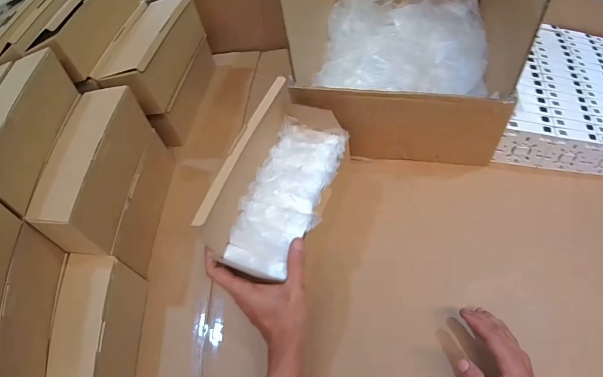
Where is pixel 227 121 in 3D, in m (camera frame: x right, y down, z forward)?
(-0.136, -0.121, 0.667)

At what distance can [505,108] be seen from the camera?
0.438 meters

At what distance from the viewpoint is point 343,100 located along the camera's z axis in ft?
1.549

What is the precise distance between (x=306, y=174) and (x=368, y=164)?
0.140m

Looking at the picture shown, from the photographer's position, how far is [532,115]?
19.18 inches

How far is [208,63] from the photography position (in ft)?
2.329

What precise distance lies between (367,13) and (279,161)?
0.330 meters

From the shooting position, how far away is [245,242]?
1.404ft

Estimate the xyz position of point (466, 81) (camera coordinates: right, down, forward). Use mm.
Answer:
(275, -187, 574)

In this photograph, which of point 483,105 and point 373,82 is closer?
point 483,105

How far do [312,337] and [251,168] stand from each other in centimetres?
22.0

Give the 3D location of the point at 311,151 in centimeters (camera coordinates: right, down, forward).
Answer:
(1.3, -4.7, 48.0)

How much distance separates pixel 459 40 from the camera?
573mm

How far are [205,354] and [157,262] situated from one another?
0.160 meters

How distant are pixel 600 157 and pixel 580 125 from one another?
7.2 cm

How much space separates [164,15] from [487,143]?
549 mm

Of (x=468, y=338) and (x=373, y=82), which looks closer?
(x=468, y=338)

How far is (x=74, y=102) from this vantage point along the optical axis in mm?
468

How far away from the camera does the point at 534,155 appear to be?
1.682ft

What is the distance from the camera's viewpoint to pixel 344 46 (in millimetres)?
593
